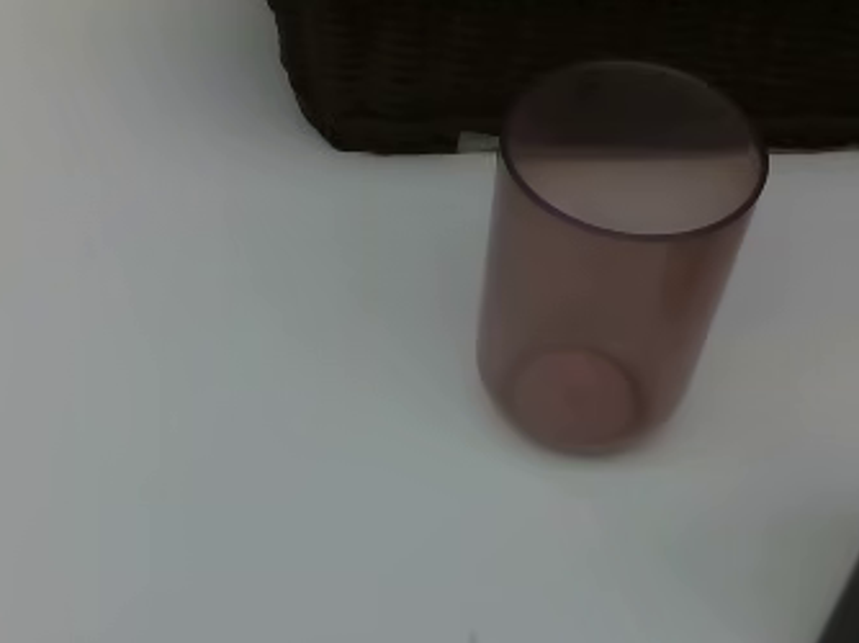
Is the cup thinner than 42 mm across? no
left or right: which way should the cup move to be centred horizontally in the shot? left
